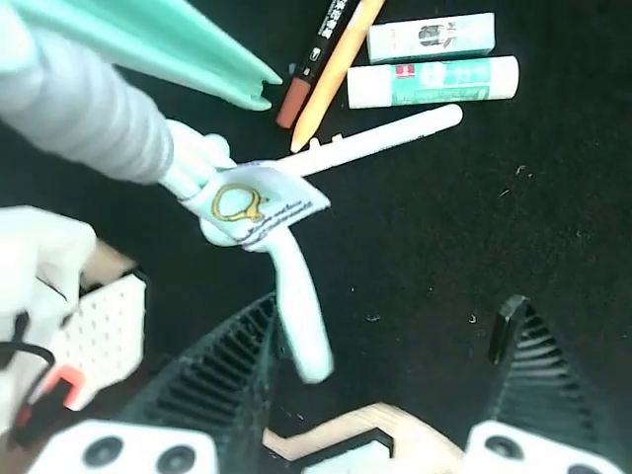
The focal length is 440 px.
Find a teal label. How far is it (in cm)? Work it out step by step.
Pixel: (434, 81)
Opposite edges: (392, 86), (490, 78)
Apparent size = √((490 − 392)² + (86 − 78)²) = 98 px
Physical size ≈ 5.0 cm
Depth = focal length × physical size / apparent size = 440 × 5.0 / 98 = 22.4 cm
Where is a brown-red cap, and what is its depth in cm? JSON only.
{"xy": [292, 103], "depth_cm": 24.1}
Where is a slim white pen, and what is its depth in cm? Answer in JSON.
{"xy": [385, 138], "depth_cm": 23.1}
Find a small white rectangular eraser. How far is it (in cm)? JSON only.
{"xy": [430, 37], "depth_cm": 23.1}
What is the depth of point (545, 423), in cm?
8.0
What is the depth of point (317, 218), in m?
0.26
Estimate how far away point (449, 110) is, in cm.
23.3
